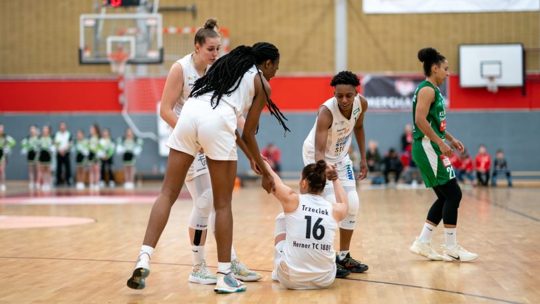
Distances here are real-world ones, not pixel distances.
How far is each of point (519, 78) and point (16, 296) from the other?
59.8 ft

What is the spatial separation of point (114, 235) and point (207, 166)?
3.06 m

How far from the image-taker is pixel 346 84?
16.4 feet

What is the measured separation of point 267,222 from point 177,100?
432cm

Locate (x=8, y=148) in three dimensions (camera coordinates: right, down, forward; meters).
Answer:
(-7.04, -0.09, 17.20)

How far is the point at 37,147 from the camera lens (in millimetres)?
17719

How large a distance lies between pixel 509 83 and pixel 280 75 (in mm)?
7065

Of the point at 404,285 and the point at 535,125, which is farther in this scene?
the point at 535,125

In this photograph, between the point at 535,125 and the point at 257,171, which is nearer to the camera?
the point at 257,171

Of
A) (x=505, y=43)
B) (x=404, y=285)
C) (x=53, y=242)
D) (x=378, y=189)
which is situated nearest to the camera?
(x=404, y=285)

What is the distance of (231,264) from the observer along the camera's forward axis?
191 inches

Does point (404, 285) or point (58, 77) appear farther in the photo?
point (58, 77)

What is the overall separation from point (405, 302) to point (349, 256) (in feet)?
3.85

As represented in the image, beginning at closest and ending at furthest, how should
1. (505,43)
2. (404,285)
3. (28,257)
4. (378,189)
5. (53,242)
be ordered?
(404,285) → (28,257) → (53,242) → (378,189) → (505,43)

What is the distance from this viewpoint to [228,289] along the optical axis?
14.1 feet

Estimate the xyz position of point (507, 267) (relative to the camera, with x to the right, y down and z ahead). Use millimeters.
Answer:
(1951, 949, 5234)

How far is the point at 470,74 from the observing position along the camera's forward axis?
64.7 ft

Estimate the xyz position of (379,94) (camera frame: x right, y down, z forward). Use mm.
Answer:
(3432, -1815, 20016)

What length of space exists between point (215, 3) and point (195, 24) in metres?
0.93

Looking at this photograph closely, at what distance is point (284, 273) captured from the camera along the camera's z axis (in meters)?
4.42

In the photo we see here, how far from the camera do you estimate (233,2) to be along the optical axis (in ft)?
67.0

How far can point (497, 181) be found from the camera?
19.3m

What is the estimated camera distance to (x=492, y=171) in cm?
1898
